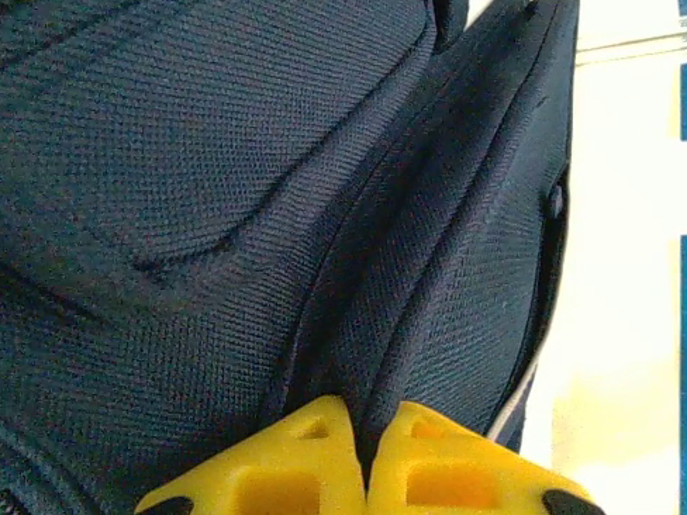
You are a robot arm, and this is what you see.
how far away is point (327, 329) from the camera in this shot Somewhere near 11.1 cm.
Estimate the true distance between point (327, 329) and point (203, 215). About 3.4 cm.
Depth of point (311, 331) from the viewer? Around 11.3 cm.
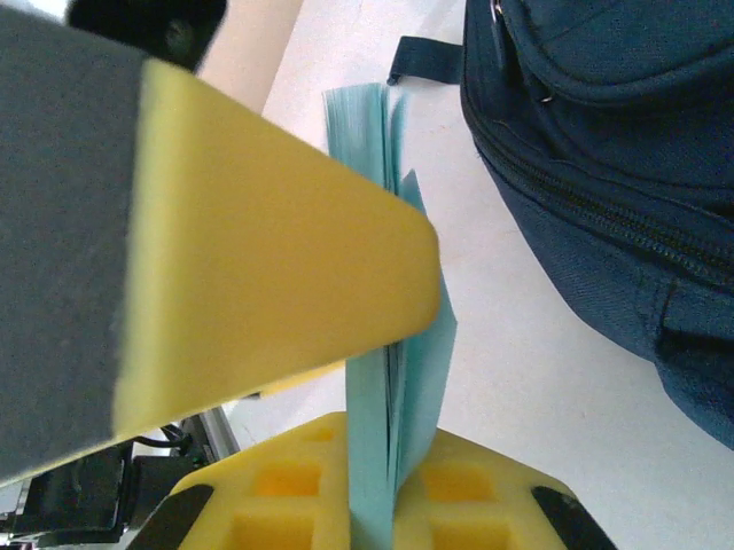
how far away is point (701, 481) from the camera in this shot Somewhere near 13.7 cm.
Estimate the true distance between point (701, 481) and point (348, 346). About 14.8 cm.
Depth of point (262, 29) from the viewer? Around 61.4 cm.
